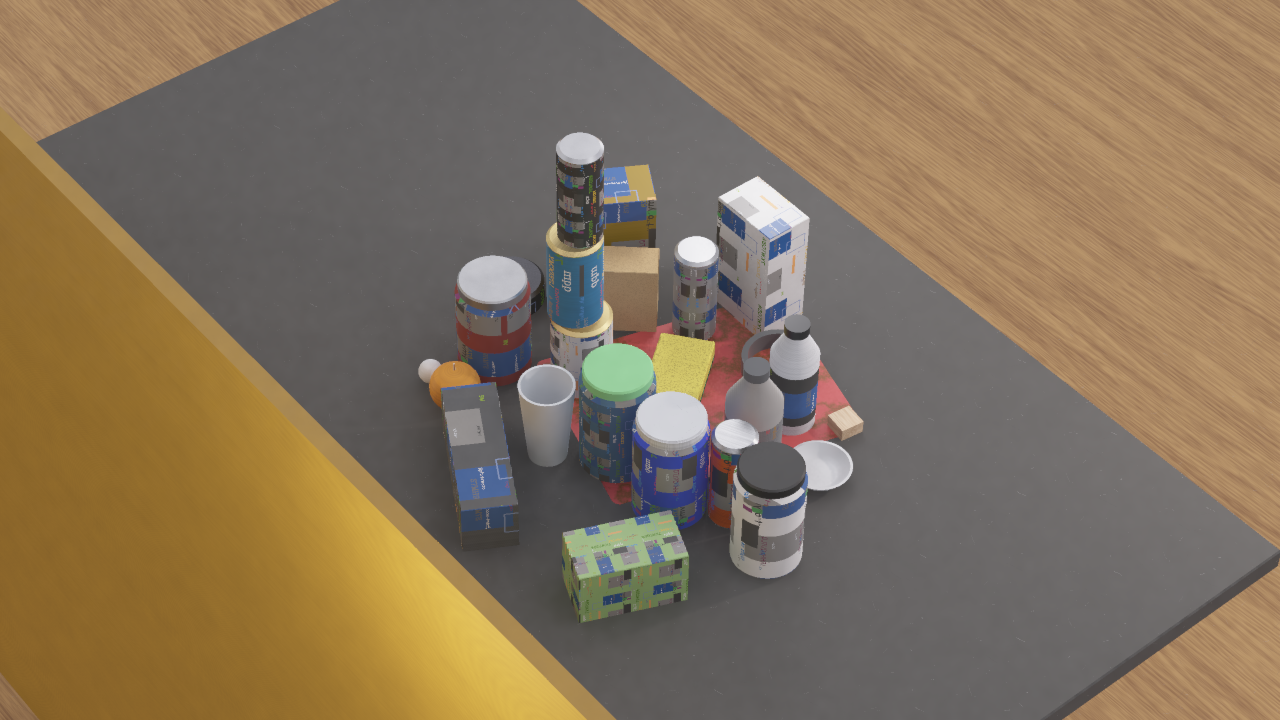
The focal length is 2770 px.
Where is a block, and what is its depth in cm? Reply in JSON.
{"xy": [845, 423], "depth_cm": 324.3}
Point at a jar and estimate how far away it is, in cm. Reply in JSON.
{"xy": [670, 457], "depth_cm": 305.0}
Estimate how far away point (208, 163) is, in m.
3.58
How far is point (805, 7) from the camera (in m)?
5.21
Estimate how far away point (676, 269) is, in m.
3.28
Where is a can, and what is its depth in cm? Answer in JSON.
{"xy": [574, 282], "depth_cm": 315.6}
